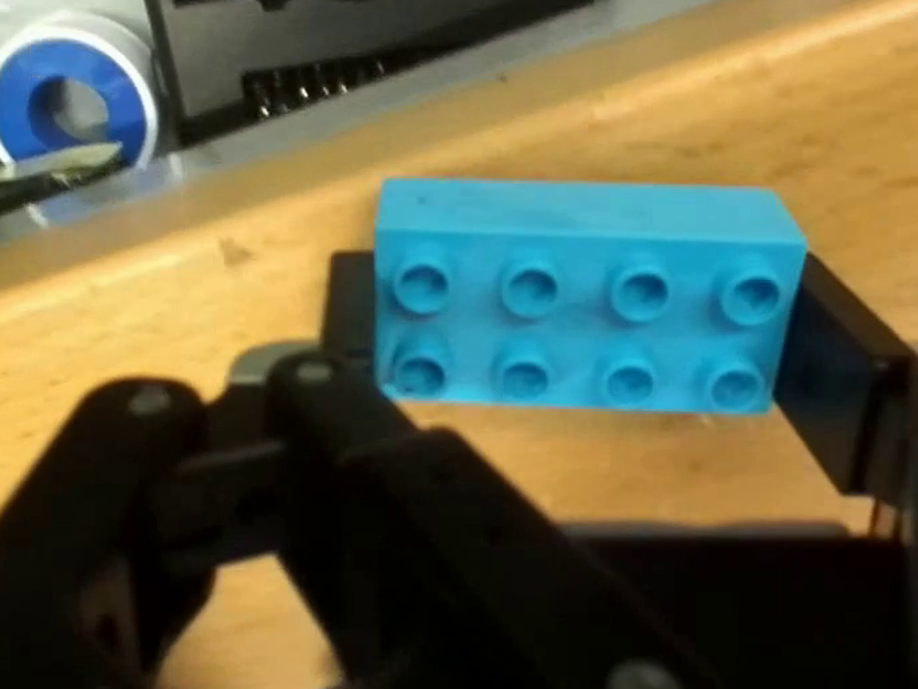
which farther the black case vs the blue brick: black case
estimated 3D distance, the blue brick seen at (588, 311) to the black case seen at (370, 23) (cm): 15.3
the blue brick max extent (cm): 6.4
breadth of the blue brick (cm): 3.6
